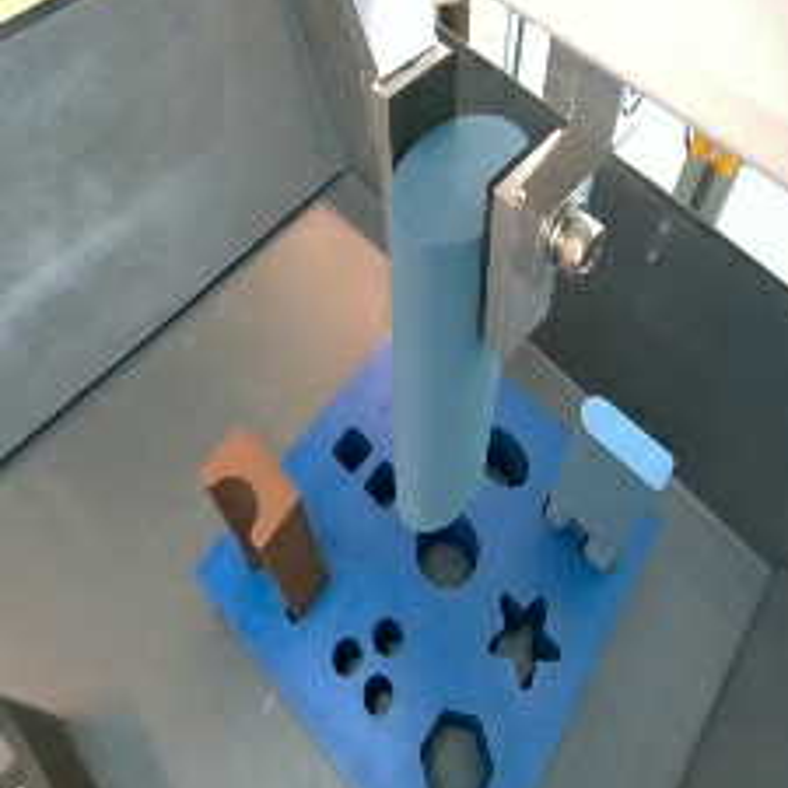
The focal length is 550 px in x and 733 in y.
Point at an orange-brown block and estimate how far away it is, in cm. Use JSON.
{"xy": [267, 513], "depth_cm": 27.3}
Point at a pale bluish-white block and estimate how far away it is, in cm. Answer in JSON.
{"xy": [446, 376], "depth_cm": 14.4}
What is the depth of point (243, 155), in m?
0.53
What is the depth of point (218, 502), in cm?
29.3
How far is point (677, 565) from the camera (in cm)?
42.3
